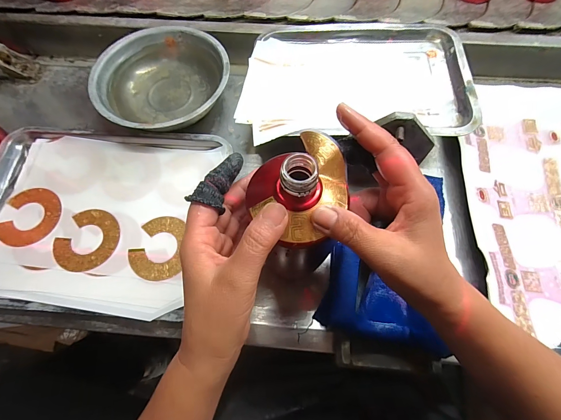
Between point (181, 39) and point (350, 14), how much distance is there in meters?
0.297

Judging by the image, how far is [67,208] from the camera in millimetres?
397

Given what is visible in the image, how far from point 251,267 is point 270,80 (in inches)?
12.78

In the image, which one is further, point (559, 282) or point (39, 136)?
point (39, 136)

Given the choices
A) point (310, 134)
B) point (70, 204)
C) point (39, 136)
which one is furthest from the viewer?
point (39, 136)

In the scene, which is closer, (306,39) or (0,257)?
(0,257)

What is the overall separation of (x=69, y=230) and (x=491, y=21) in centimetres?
74.3

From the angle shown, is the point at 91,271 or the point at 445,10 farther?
the point at 445,10

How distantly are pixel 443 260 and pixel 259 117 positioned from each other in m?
0.287

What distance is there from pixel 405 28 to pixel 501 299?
1.316 feet

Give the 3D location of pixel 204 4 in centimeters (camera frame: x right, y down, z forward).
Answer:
(-13.9, -37.2, 51.5)

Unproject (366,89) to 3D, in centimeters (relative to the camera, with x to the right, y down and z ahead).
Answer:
(12.6, -17.7, 41.8)

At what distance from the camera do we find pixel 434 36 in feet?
1.448

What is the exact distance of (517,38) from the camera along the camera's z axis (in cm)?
46.8

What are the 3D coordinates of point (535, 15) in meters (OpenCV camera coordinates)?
(0.440, -0.337, 0.492)

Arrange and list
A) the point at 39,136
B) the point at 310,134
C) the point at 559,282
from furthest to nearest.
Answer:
1. the point at 39,136
2. the point at 559,282
3. the point at 310,134

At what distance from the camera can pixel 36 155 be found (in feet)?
1.396

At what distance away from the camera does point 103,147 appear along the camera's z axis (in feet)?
1.381

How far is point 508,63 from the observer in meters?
0.489

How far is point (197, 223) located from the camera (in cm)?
21.3

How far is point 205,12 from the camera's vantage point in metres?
0.502

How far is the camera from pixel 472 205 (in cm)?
36.8

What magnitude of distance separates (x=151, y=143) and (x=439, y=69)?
1.454ft
